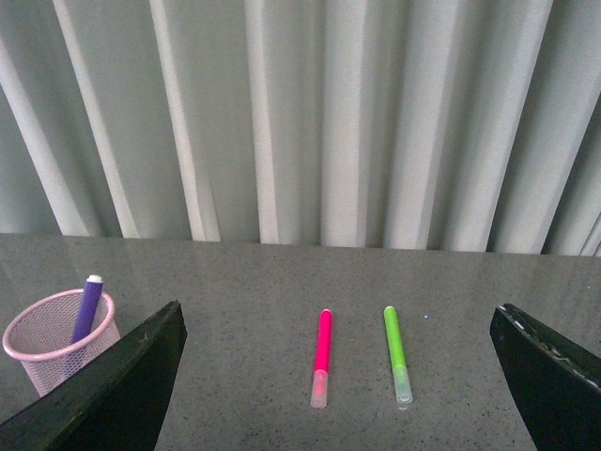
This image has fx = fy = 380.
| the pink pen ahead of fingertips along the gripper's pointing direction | 24.7 centimeters |
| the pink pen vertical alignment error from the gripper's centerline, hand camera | 26.0 centimeters down |
